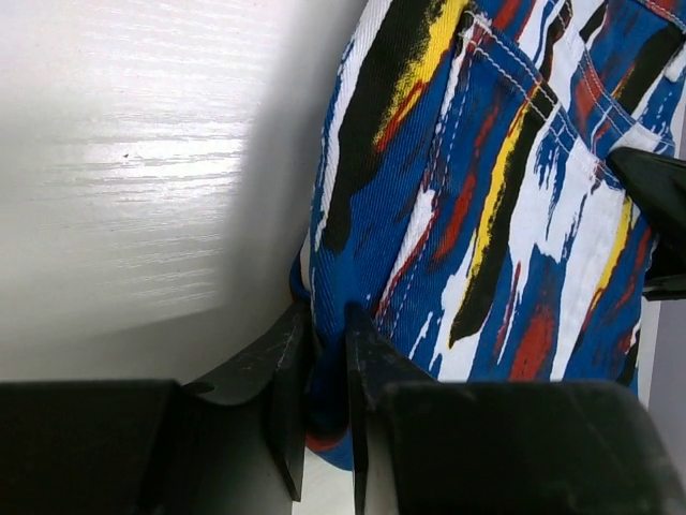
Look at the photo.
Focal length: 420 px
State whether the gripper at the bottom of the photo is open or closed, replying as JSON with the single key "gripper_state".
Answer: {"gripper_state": "closed"}
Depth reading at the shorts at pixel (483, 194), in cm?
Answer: 16.3 cm.
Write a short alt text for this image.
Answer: Black gripper pinching colorful streaked fabric
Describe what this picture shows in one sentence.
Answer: A black gripper pinches the edge of a blue garment streaked with white, black, yellow and red, lying on a glossy white surface, while another black object touches the fabric at the right.
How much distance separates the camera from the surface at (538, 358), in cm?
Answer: 20.7 cm.
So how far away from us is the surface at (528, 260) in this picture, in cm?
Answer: 19.0 cm.
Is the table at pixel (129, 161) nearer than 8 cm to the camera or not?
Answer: No.
